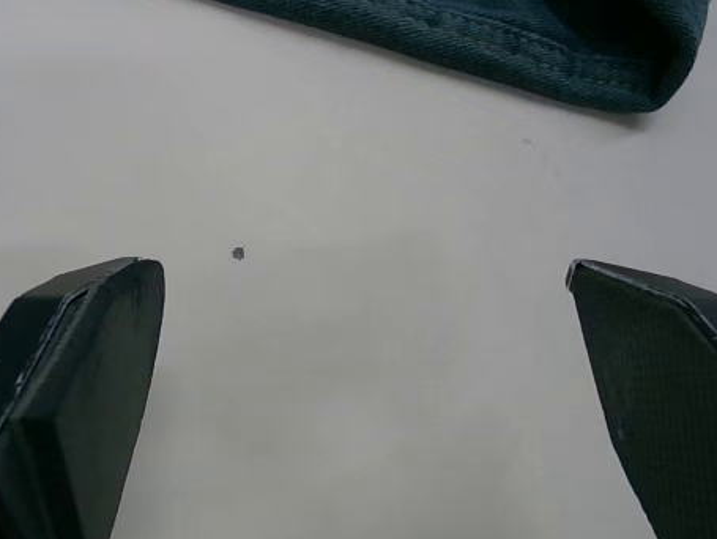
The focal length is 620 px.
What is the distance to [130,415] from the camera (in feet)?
0.26

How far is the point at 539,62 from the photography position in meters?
0.18

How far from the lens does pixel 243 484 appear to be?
0.373 ft

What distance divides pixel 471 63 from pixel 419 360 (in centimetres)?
9.2

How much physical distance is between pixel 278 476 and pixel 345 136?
87mm

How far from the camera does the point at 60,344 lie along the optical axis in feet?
0.21

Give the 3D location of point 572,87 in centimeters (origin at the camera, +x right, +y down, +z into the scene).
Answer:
(6.1, -5.2, 18.2)

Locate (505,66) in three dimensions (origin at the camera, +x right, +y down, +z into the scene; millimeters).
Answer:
(41, -57, 179)

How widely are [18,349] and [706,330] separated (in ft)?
0.24

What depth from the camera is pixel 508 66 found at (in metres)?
0.18

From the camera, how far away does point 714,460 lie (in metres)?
0.07

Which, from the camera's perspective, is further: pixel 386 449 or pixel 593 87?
pixel 593 87

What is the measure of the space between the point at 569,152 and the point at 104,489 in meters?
0.15

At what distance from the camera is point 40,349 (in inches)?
2.45

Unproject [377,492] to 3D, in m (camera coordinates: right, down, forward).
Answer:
(0.003, 0.042, 0.118)

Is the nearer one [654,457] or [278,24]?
[654,457]

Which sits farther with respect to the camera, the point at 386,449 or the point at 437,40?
the point at 437,40

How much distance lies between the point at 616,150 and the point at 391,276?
8.2cm

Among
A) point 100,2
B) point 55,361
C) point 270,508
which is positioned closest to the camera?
point 55,361

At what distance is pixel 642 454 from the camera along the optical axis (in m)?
0.08

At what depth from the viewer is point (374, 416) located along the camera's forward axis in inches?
4.95

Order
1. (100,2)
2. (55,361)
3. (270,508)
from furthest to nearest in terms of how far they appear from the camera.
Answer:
1. (100,2)
2. (270,508)
3. (55,361)
